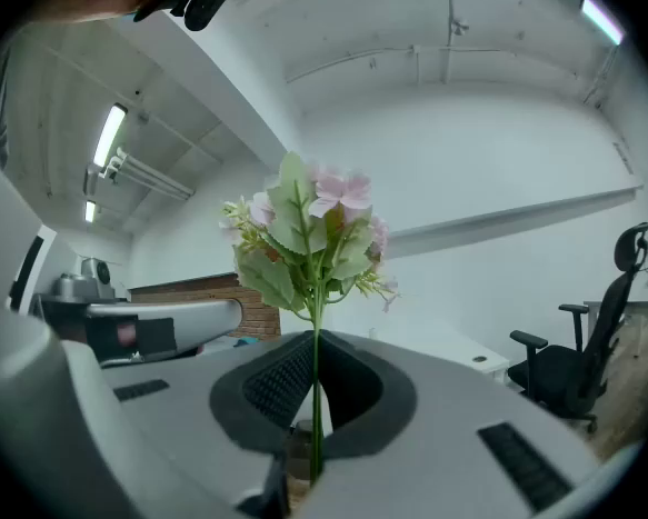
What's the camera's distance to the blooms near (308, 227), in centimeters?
about 10.7 centimeters

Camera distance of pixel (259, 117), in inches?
about 26.7 inches

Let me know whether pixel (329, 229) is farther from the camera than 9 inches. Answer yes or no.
no

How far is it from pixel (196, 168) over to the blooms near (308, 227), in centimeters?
about 241.6 centimeters

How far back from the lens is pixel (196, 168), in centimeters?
about 158.8 centimeters

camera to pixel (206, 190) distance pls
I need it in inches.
about 63.2 inches

